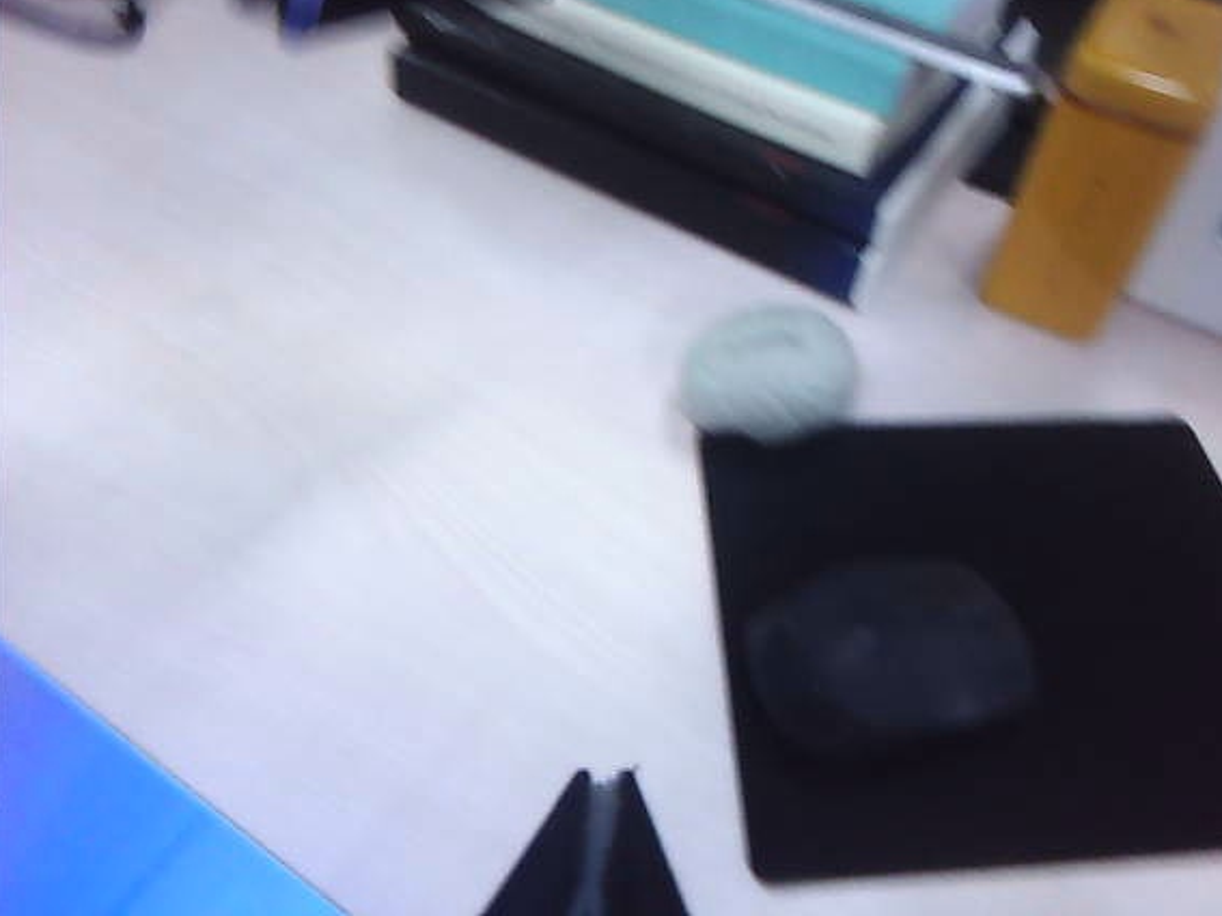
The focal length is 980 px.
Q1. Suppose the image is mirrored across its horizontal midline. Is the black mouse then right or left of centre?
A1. right

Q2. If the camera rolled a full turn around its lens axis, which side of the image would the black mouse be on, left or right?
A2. right

